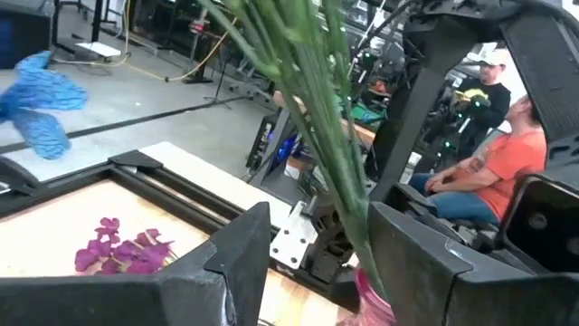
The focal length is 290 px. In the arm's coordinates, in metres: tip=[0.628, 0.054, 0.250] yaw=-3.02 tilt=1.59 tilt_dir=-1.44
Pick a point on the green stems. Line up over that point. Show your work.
Green stems: at (339, 172)
Going straight down, the gripper lands at: (319, 217)
Gap right in the image ≈ -0.001 m
Gap up in the image ≈ -0.003 m
Image right, in the arm's axes = (cos(yaw), sin(yaw)) = (cos(-3.02), sin(-3.02)) = (-0.993, -0.121)
Image up, in the arm's axes = (-sin(yaw), cos(yaw)) = (0.121, -0.993)
Move = gap right × image right + gap up × image up = -0.001 × (-0.993, -0.121) + (-0.003) × (0.121, -0.993) = (0.001, 0.003) m
Goal = tip + move = (0.628, 0.054) + (0.001, 0.003) = (0.629, 0.057) m
Distance to move = √(0.001² + 0.003²) = 0.003 m
Lined up before the move (within 0.02 m)? 0.003 < 0.02, so yes
